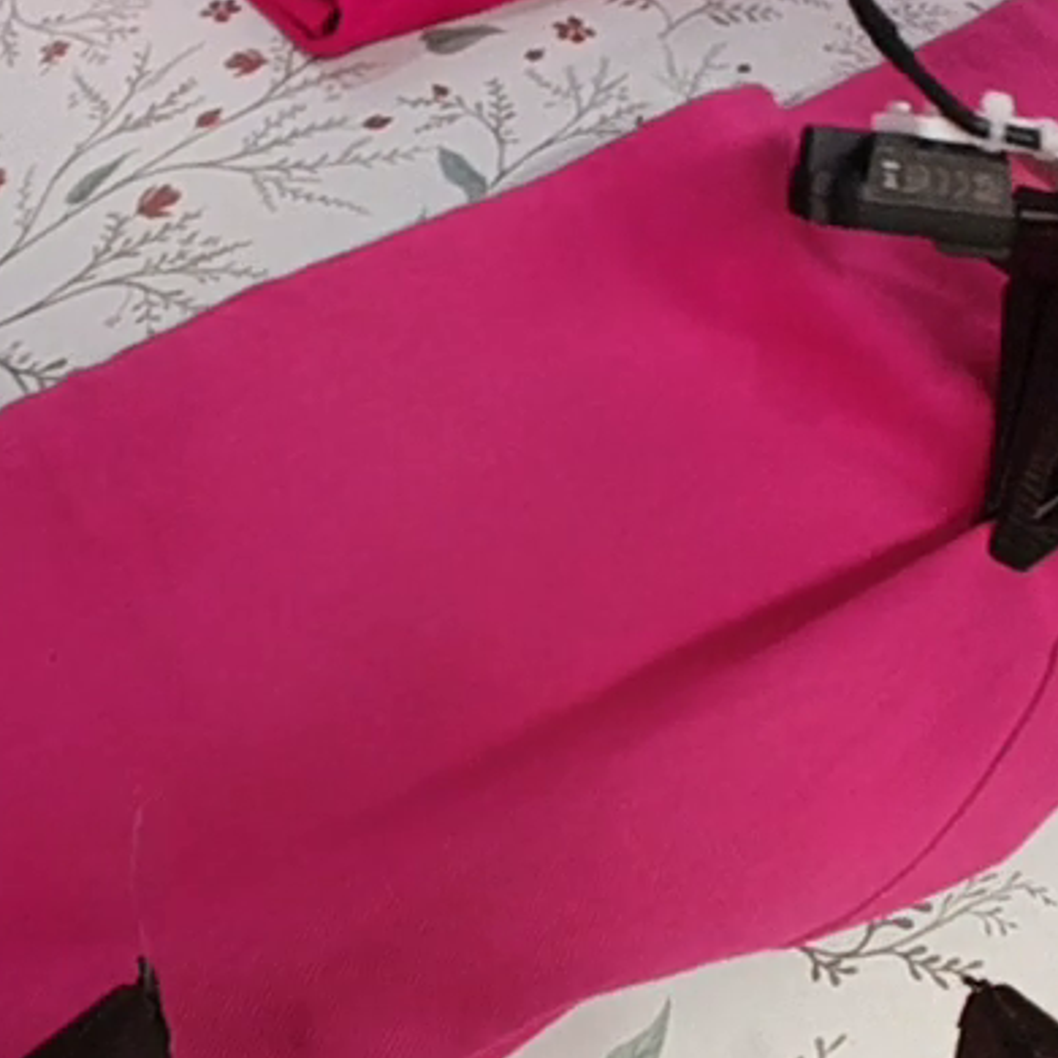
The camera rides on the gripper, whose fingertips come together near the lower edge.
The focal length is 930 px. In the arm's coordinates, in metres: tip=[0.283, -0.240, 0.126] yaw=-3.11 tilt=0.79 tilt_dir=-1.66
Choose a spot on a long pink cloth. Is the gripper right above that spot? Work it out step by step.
Long pink cloth: pixel (492, 633)
Spot straight below the gripper: (506, 971)
Gap right in the picture ≈ -0.003 m
Gap up in the picture ≈ 0.081 m
Picture right, in the arm's axes = (cos(yaw), sin(yaw)) = (cos(-3.11), sin(-3.11)) = (-1.000, -0.032)
Picture up, in the arm's axes = (-sin(yaw), cos(yaw)) = (0.032, -1.000)
Move = gap right · picture right + gap up · picture up = -0.003 · (-1.000, -0.032) + 0.081 · (0.032, -1.000) = (0.006, -0.081) m
Goal = tip + move = (0.283, -0.240) + (0.006, -0.081) = (0.289, -0.321) m
Distance to move = √(0.006² + (-0.081)²) = 0.081 m
Lined up (within 0.02 m)? 0.081 ≥ 0.02, so no
